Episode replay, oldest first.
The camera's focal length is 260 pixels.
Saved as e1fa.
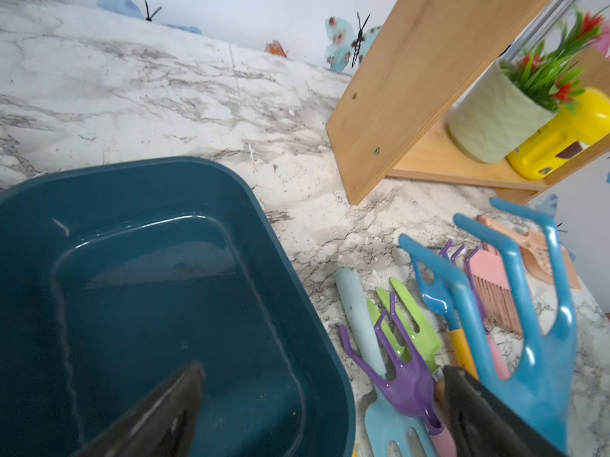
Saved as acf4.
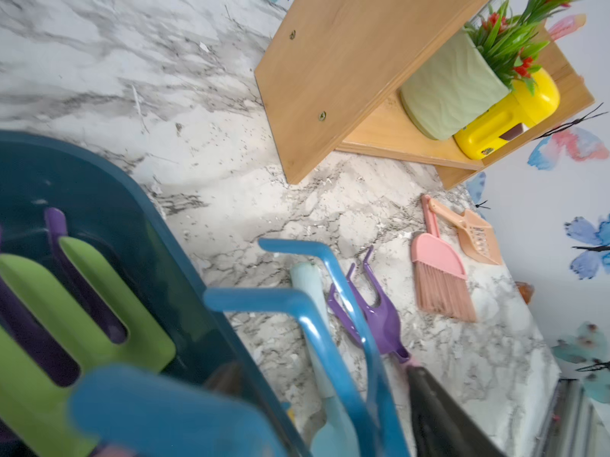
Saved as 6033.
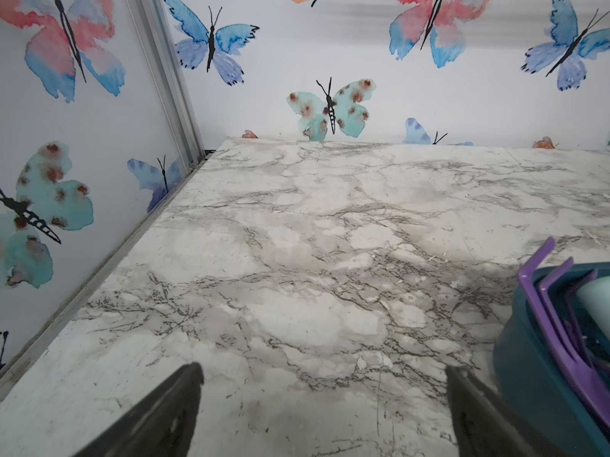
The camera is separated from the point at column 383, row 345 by 7.7 inches.
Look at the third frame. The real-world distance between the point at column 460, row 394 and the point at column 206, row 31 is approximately 19.8 inches.
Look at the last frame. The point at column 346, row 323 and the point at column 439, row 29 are 16.5 inches apart.
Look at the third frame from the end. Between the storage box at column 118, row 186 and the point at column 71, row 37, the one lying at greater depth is the point at column 71, row 37.
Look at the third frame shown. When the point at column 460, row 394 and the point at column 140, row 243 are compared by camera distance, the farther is the point at column 140, row 243.
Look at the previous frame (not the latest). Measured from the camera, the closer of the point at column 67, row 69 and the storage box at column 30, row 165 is the storage box at column 30, row 165.
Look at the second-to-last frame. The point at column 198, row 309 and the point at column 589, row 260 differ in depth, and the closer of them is the point at column 198, row 309.
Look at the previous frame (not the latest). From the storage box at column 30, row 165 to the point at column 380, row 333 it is 10.8 inches.
